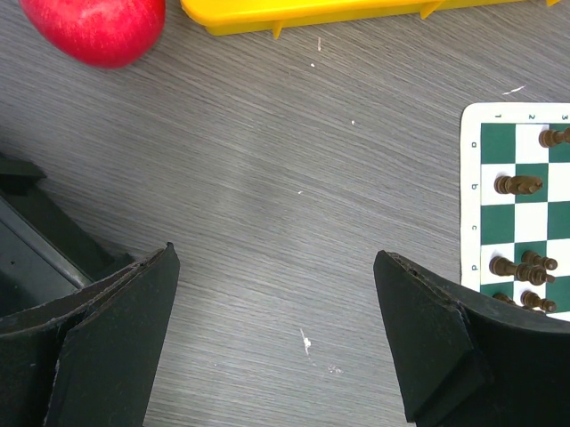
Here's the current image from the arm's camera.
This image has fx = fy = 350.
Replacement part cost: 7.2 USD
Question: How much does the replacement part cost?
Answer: The replacement part costs 7.2 USD.

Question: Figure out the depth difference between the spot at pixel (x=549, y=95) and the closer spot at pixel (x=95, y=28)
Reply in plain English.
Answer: The spot at pixel (x=549, y=95) is 5.0 inches farther back.

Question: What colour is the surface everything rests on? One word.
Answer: Grey

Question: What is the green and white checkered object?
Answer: A chessboard

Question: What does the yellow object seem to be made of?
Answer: It seems to be made of plastic.

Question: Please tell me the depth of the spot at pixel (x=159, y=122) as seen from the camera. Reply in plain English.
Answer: I'd estimate 10.2 inches.

